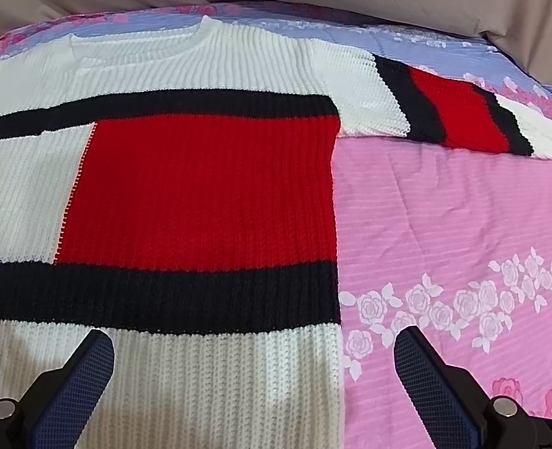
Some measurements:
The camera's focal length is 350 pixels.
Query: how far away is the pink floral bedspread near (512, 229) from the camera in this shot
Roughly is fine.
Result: 31 centimeters
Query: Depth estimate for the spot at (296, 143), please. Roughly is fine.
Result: 28 centimeters
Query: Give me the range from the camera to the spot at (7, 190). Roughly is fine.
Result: 22 centimeters
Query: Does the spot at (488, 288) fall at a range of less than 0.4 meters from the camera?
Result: yep
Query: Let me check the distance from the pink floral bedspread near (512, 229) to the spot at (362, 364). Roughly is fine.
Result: 23 centimeters
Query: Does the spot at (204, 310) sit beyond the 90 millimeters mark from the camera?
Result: yep
